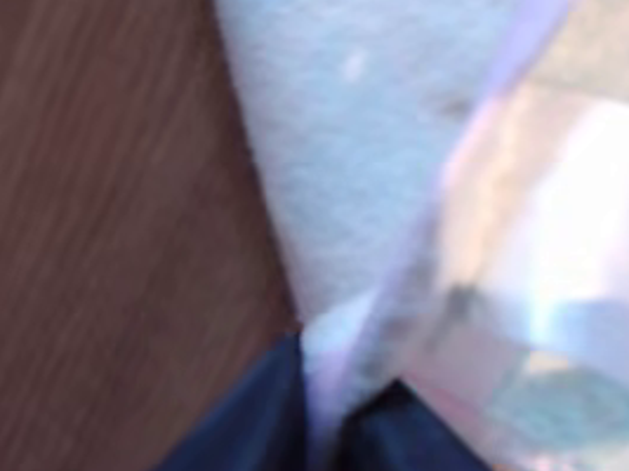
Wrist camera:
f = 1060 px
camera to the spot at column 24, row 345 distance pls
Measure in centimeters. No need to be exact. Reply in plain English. The spot at column 24, row 345 has a depth from the camera of 20 centimeters.
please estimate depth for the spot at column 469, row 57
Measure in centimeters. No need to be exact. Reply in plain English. The range from the camera to the spot at column 469, row 57 is 18 centimeters.
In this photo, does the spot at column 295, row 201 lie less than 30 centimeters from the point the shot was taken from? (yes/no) yes
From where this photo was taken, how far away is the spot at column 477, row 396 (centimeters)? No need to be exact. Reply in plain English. The depth of the spot at column 477, row 396 is 18 centimeters.
